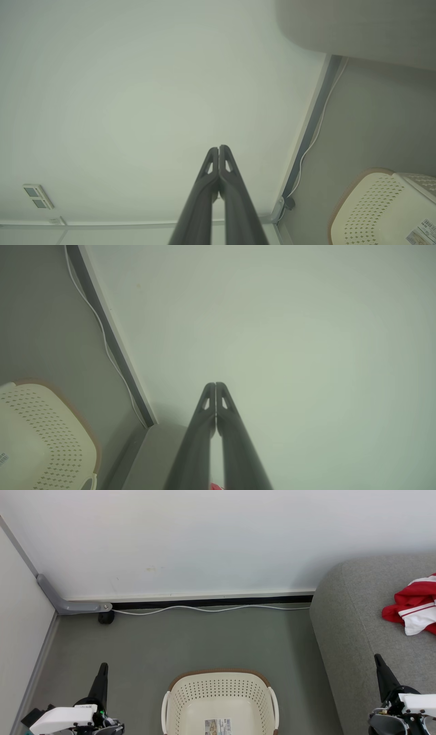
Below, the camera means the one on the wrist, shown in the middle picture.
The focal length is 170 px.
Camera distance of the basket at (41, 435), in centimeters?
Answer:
approximately 38.6 centimeters
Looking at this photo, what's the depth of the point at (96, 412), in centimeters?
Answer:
approximately 60.3 centimeters
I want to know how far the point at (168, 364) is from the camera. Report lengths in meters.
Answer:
approximately 0.738 meters
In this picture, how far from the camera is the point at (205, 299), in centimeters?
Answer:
approximately 58.5 centimeters
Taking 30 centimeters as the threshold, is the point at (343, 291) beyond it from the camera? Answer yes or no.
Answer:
yes
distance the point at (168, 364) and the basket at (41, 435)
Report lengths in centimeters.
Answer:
approximately 46.0 centimeters
